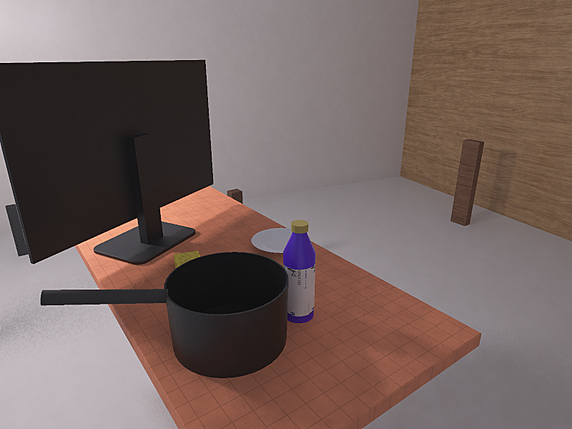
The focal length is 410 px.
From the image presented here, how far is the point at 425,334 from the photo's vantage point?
2.349 feet

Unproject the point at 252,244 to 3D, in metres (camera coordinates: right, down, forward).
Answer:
(-0.083, 0.074, 1.024)

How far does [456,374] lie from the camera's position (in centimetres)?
171.1

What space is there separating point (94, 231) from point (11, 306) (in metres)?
1.684

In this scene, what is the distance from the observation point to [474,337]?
71.2cm

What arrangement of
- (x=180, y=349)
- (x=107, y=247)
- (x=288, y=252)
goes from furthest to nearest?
(x=107, y=247) > (x=288, y=252) > (x=180, y=349)

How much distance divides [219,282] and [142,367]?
3.953 feet

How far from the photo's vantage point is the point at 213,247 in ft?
3.406

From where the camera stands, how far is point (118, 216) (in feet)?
3.160

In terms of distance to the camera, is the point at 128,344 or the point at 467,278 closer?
the point at 128,344

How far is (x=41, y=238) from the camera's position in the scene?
80.0 centimetres

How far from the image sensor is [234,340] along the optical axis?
1.951 feet

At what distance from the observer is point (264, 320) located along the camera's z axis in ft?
1.992

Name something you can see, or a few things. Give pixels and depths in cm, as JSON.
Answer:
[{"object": "bottle", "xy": [299, 273], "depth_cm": 70.9}, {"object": "pot", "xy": [217, 294], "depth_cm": 78.0}, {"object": "plate", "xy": [272, 239], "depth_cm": 107.3}, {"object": "monitor", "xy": [104, 151], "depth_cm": 89.9}]

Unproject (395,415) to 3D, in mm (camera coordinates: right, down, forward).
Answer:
(406, 745, 1514)

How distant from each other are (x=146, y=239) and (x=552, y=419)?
156.9 centimetres

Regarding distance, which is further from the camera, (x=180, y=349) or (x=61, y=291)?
(x=180, y=349)
